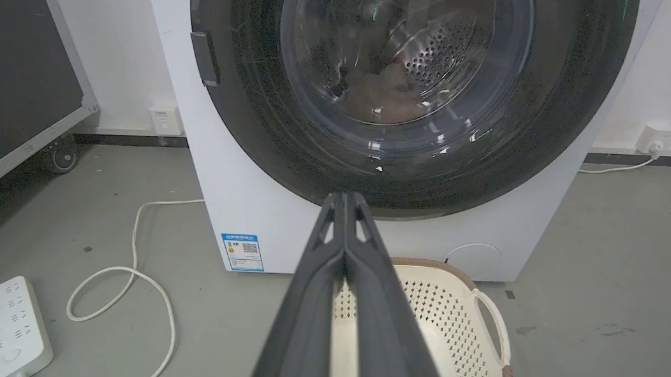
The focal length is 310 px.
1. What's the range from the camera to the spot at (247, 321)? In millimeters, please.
approximately 620 mm
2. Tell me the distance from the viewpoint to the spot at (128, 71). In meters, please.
approximately 1.015 m
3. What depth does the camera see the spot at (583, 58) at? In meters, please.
approximately 0.330 m
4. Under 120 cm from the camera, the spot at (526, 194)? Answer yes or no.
yes
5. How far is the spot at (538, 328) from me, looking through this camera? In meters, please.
approximately 0.600 m
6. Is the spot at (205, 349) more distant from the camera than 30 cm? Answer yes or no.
yes
